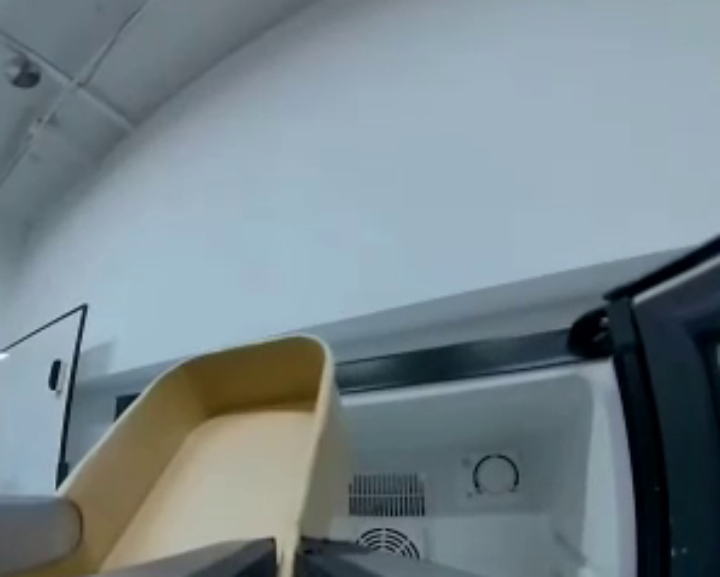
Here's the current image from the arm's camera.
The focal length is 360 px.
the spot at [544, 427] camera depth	10.5 inches.
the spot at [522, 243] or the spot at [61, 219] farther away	The spot at [61, 219].
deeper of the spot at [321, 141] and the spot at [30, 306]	The spot at [30, 306].
